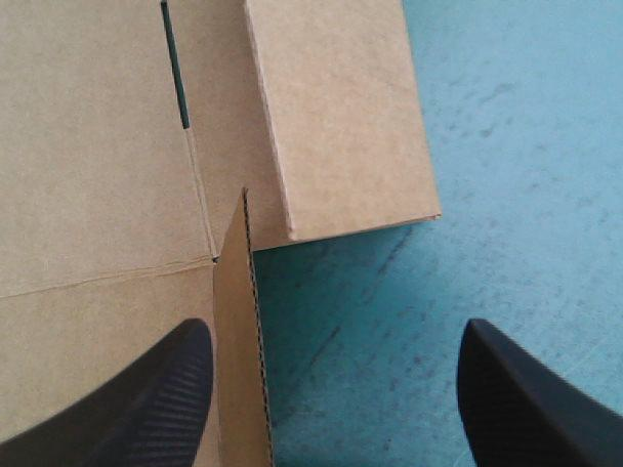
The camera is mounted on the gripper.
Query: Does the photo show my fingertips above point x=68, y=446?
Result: Yes.
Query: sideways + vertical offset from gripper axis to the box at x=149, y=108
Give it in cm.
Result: The gripper should go 8.3 cm to the left and 4.0 cm up.
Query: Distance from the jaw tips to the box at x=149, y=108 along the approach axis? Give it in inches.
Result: 5.2 in or so.
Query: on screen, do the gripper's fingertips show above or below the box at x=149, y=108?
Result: In the frame, the gripper's fingertips are below the box at x=149, y=108.
